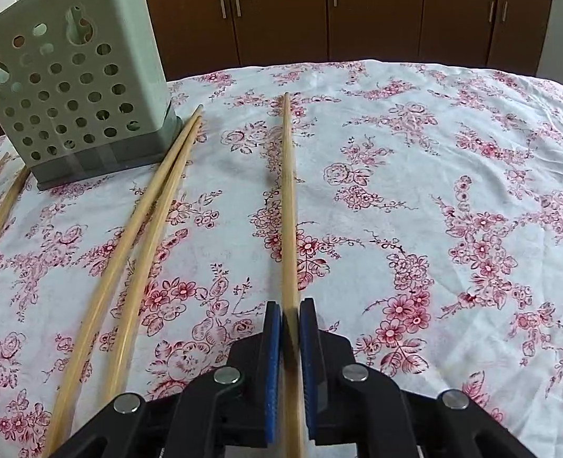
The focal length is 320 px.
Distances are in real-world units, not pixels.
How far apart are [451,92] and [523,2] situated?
1.444 m

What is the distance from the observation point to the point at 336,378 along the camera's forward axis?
0.255 feet

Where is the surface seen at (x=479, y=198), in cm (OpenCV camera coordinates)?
(11.3, -1.8, 16.1)

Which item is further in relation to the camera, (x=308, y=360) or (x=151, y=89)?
(x=151, y=89)

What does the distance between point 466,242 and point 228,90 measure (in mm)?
225

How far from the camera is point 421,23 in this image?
41.62 inches

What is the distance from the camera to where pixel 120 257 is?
150 mm

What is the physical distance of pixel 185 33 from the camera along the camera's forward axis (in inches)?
42.55

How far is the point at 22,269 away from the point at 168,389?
13.1cm

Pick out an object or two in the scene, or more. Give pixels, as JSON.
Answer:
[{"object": "cloth", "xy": [1, 296]}]

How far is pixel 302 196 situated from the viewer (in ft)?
0.564

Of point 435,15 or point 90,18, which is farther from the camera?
point 435,15

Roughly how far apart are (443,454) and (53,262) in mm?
200

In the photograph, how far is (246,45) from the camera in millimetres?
1144

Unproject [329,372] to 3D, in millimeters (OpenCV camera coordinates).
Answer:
(13, 39, 82)

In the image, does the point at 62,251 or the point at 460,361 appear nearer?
the point at 460,361

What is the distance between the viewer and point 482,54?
112.6cm

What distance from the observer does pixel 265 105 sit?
24.2 centimetres
